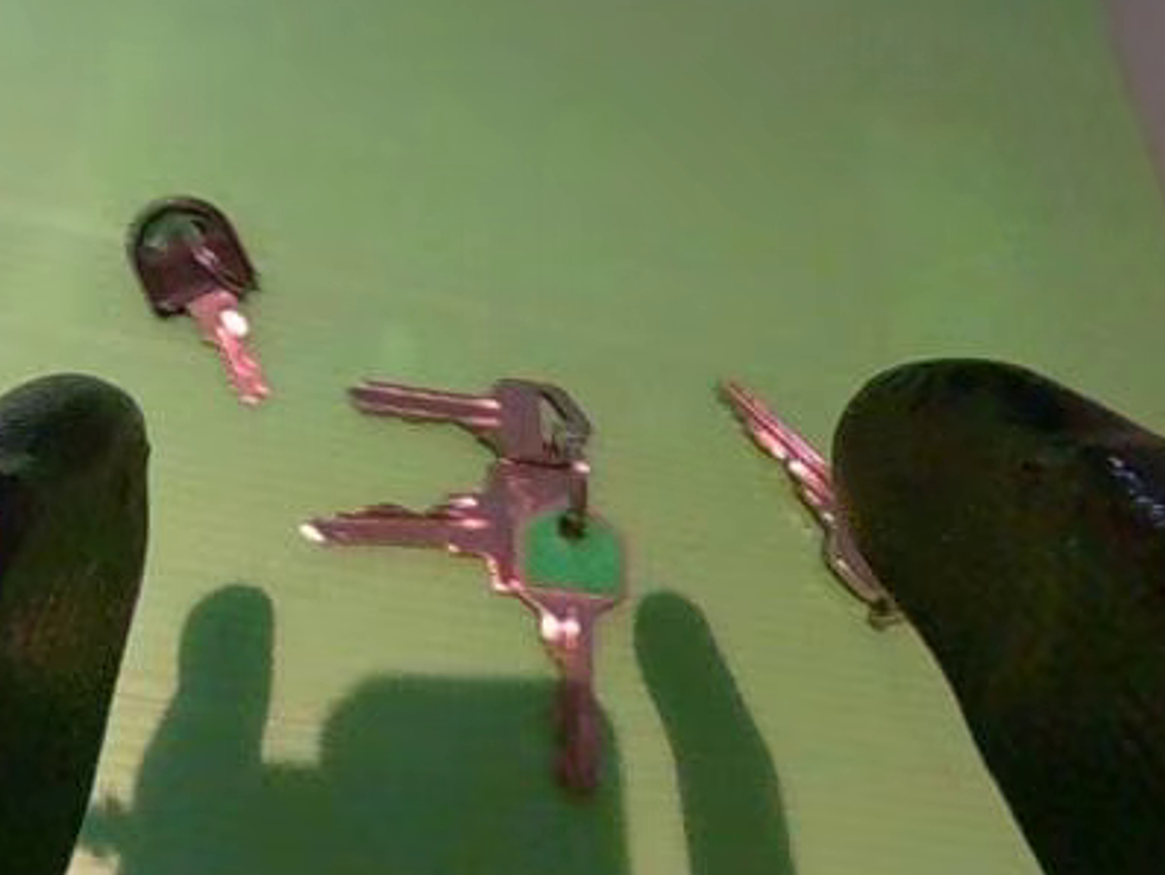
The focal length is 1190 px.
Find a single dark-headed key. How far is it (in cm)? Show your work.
Position in the image: (192, 274)
Edges: (170, 319), (256, 281)
Apparent size = sqrt((256 - 170)**2 + (319 - 281)**2) = 94 px
Real size ~ 1.7 cm
Distance = focal length * real size / apparent size = 1190 * 1.7 / 94 = 21.5 cm
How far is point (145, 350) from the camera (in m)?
0.215
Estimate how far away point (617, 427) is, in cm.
23.3
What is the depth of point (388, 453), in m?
0.218
